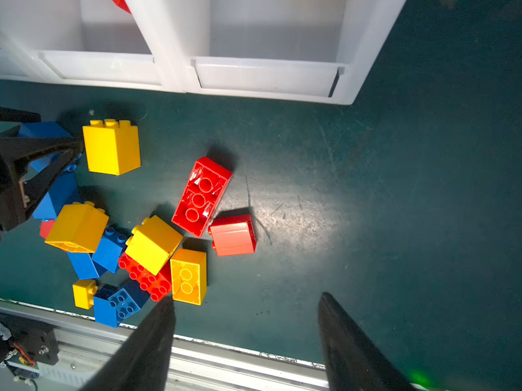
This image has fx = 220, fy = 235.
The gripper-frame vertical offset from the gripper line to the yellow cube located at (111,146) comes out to 2.8 cm up.
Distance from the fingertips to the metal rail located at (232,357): 23.5 cm.
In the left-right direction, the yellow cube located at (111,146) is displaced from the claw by 11.0 cm to the left.
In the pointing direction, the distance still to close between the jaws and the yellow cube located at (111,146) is 12.5 cm.
